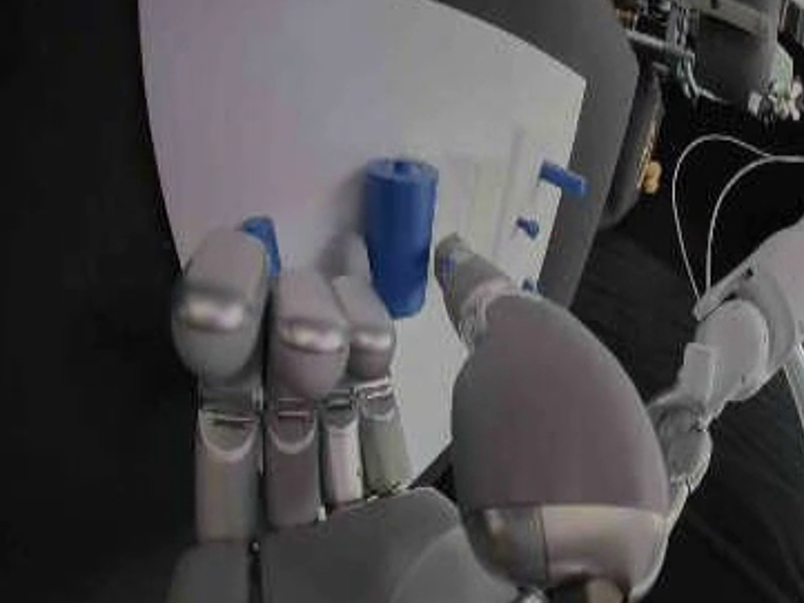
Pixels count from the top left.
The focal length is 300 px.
(1) To pick up the blue cylinder seen at (399, 196), how wide is it across?
Solution: 29 mm
(2) Camera distance of the blue cylinder seen at (399, 196)?
Solution: 117 mm
